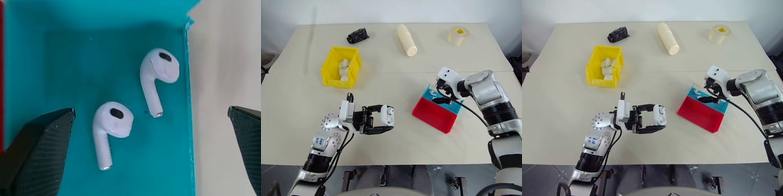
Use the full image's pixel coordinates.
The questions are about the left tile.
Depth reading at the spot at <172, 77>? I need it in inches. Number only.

4.8

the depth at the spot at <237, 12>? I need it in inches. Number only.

5.6

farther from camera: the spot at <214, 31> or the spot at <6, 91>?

spot at <214, 31>

